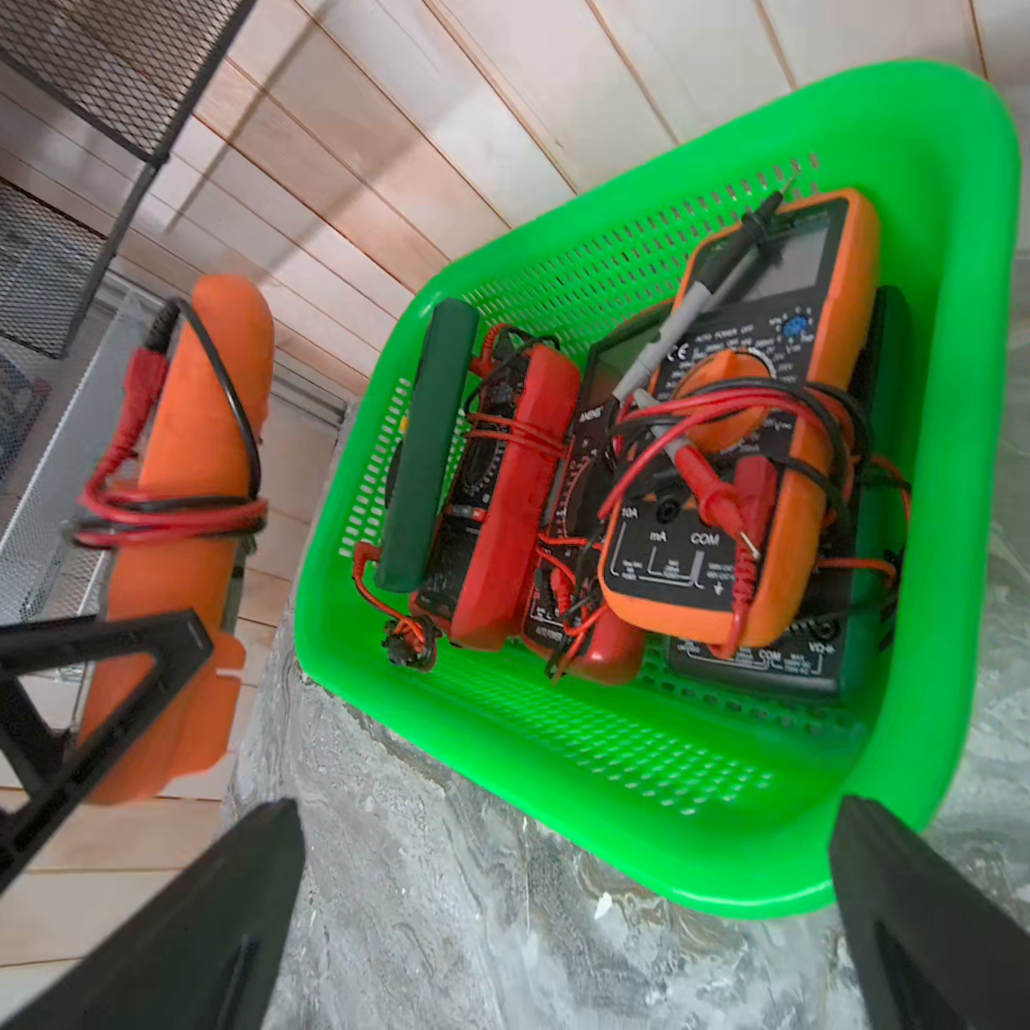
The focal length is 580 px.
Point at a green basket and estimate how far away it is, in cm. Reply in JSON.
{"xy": [687, 778], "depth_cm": 19.7}
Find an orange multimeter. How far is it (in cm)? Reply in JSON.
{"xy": [784, 324], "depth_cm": 21.6}
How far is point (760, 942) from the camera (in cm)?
22.5
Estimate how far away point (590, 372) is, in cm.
34.6
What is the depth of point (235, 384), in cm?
20.8
